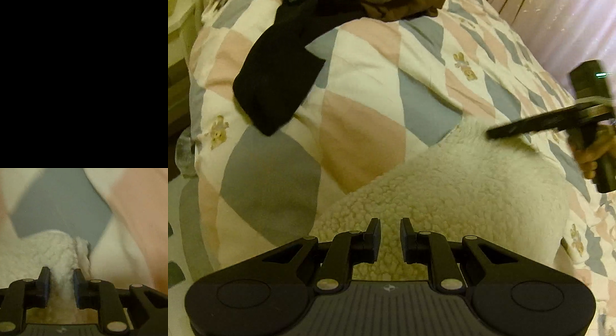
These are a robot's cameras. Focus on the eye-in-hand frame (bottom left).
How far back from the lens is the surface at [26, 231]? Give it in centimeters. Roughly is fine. about 24 cm
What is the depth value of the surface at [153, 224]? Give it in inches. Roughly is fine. about 7 in
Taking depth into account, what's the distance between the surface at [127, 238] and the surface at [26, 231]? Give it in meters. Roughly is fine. about 0.13 m
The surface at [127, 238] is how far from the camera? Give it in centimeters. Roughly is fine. about 19 cm
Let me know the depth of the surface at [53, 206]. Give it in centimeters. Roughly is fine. about 23 cm
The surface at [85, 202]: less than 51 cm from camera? yes
